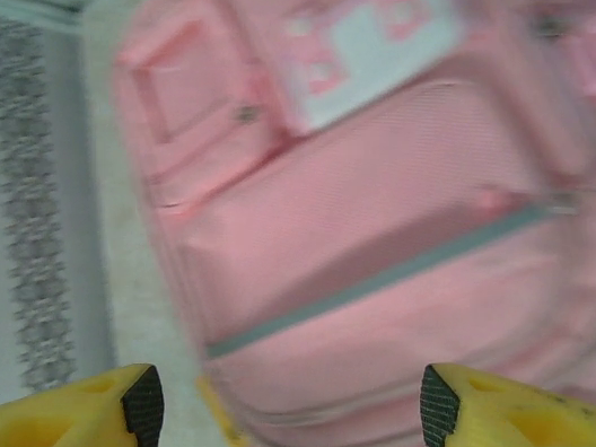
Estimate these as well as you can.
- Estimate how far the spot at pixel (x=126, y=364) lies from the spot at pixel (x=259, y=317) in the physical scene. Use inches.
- 16.1in.
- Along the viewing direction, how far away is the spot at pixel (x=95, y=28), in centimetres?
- 61.7cm.
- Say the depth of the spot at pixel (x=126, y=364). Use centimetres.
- 62.9cm.
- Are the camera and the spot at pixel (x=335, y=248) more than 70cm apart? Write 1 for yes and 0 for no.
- 0
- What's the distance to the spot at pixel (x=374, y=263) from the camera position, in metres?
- 0.261m.
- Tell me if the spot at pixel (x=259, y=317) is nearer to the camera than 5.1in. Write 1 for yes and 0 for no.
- 0
